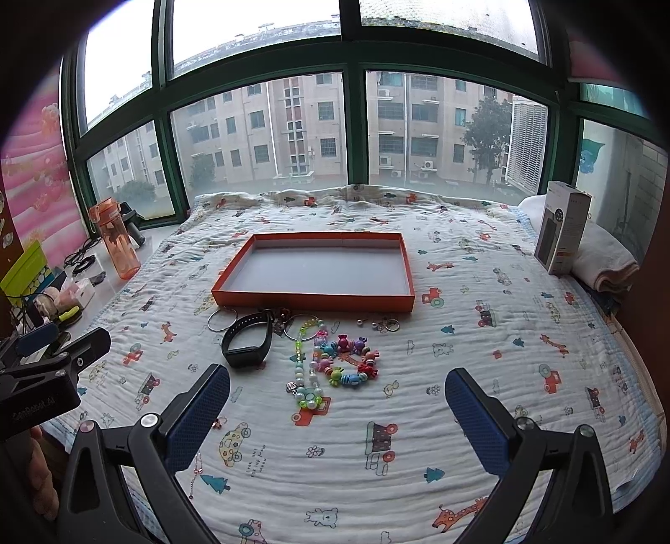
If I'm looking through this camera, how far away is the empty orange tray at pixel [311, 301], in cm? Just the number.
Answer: 35.0
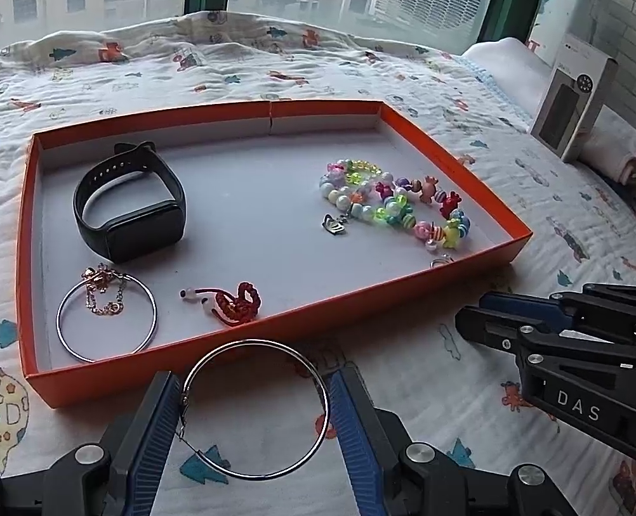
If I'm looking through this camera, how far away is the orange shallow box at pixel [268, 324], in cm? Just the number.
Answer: 14.9
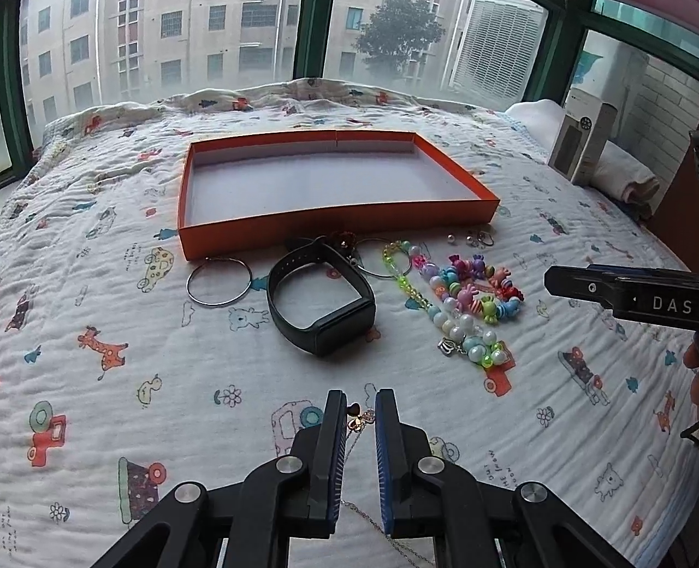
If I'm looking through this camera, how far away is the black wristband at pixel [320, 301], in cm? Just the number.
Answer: 22.6
